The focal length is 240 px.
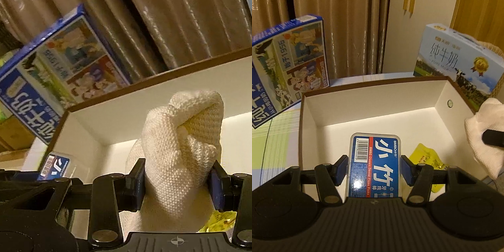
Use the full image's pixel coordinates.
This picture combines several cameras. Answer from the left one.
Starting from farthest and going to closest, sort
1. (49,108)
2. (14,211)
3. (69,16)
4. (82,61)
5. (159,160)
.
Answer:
1. (49,108)
2. (82,61)
3. (69,16)
4. (159,160)
5. (14,211)

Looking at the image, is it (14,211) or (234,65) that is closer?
(14,211)

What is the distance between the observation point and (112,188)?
0.295 ft

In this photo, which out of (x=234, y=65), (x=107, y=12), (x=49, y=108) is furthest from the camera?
(x=107, y=12)

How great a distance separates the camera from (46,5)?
149.5cm

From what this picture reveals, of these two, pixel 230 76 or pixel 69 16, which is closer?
pixel 230 76

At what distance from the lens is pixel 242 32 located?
48.46 inches

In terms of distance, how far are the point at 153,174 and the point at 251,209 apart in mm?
51

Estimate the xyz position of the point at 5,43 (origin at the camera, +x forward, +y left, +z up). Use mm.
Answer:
(1830, 1039, 649)

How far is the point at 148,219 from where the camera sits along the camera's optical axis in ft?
0.374

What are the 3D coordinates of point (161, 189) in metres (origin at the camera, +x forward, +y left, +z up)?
(0.108, -0.015, -0.029)

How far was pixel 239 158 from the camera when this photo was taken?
1.049 ft

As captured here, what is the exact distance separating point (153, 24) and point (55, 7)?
705 mm

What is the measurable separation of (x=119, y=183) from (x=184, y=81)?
0.265 m

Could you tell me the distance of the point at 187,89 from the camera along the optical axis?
345 mm

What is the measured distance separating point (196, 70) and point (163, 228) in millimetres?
254

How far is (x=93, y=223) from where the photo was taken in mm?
69

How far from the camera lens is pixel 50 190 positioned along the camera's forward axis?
9.2 cm

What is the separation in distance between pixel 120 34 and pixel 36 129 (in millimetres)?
1047

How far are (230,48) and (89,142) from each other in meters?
1.297

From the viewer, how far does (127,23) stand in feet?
4.605

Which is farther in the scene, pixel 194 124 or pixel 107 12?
pixel 107 12

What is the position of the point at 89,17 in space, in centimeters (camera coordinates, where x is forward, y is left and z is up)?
(48.5, 8.3, 22.2)
